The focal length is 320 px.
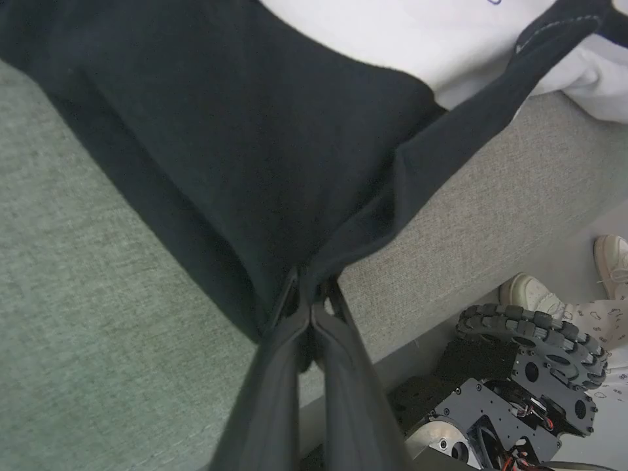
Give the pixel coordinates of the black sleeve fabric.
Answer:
(220, 144)

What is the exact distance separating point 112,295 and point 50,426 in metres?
0.045

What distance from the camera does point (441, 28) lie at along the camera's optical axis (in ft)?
0.482

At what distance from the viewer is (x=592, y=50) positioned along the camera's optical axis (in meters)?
0.178

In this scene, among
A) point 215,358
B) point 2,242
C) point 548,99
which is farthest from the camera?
point 548,99

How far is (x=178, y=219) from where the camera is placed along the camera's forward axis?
11.1 centimetres

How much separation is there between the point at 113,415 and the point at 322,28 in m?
0.160

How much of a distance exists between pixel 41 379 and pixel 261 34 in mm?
136

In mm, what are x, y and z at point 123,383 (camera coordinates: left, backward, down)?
(63, -109, 49)

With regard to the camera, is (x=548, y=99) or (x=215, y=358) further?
(x=548, y=99)

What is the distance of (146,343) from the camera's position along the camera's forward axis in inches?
4.35

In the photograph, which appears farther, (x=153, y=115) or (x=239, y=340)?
(x=239, y=340)

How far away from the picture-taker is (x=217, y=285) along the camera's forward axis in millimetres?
117

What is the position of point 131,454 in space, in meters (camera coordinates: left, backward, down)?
(0.063, -0.112, 0.075)

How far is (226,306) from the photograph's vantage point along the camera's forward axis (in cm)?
11.9

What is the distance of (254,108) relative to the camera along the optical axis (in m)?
0.117

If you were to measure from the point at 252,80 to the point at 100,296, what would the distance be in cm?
8.9

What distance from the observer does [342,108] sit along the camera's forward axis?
0.425 feet
